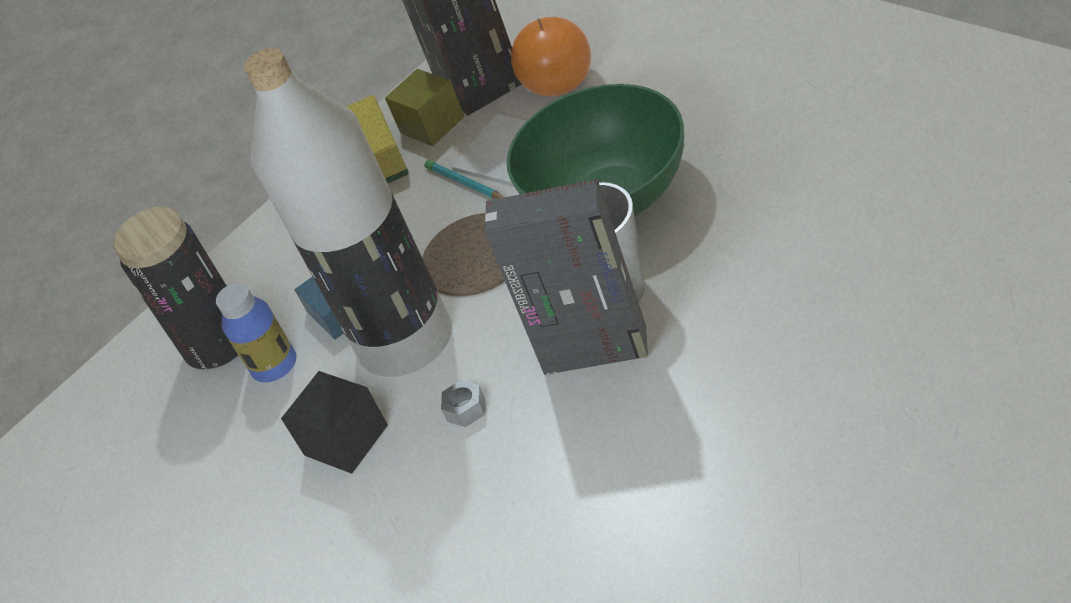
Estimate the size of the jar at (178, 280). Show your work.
Real size ≈ 15.6 cm
Edge pixels: (135, 215), (231, 360)
Size in pixels = √((231 − 135)² + (360 − 215)²) = 174 px
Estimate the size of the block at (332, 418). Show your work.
Real size ≈ 7.2 cm
Edge pixels: (299, 394), (370, 447)
Size in pixels = √((370 − 299)² + (447 − 394)²) = 89 px
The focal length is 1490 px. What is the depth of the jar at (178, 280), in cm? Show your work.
Depth = focal length × real size ÷ size in pixels = 1490 × 15.6 ÷ 174 = 133.6 cm
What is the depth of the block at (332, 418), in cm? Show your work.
Depth = focal length × real size ÷ size in pixels = 1490 × 7.2 ÷ 89 = 120.5 cm
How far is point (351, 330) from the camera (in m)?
1.238
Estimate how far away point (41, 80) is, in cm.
315.2
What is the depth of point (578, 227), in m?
1.103
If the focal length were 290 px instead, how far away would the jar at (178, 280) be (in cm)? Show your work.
Depth = focal length × real size ÷ size in pixels = 290 × 15.6 ÷ 174 = 26.0 cm
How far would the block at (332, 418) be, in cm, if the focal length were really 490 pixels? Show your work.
Depth = focal length × real size ÷ size in pixels = 490 × 7.2 ÷ 89 = 39.6 cm
